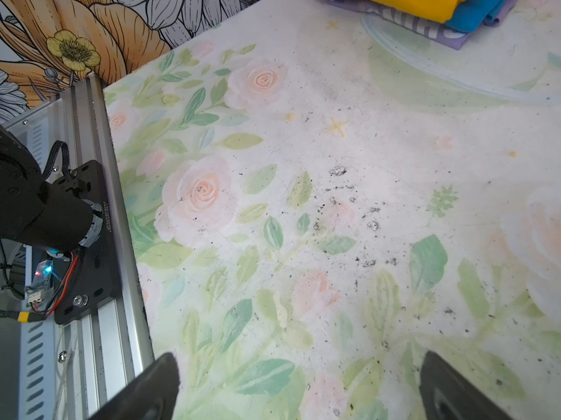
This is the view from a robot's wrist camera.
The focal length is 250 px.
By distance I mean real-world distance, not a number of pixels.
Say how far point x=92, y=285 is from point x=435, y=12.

0.487 meters

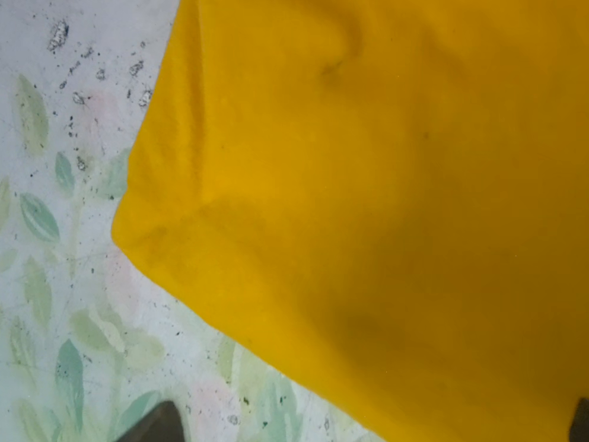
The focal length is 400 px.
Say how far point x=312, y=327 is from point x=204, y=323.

0.073 meters

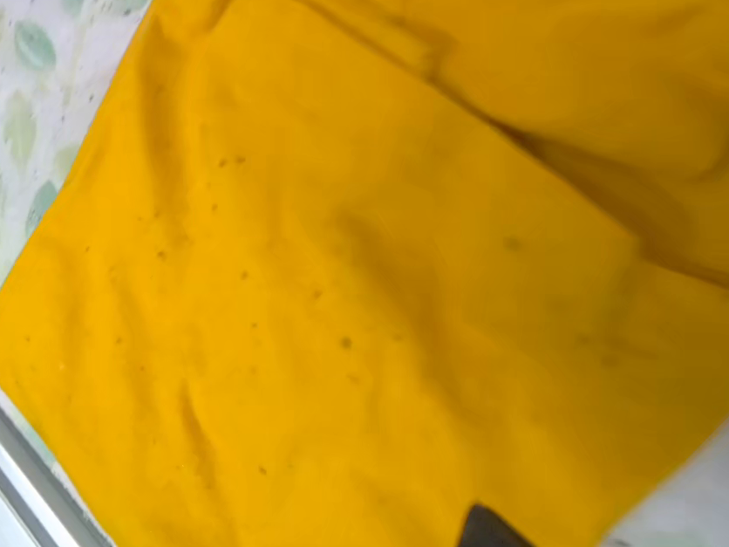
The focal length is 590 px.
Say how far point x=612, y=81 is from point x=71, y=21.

0.219 meters

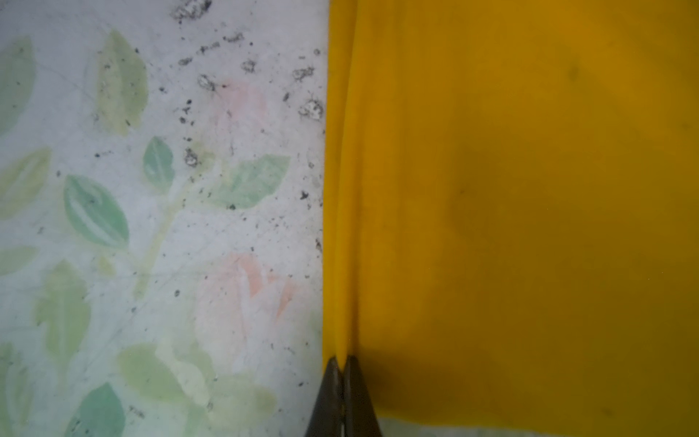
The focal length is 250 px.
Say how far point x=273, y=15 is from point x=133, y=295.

0.129 meters

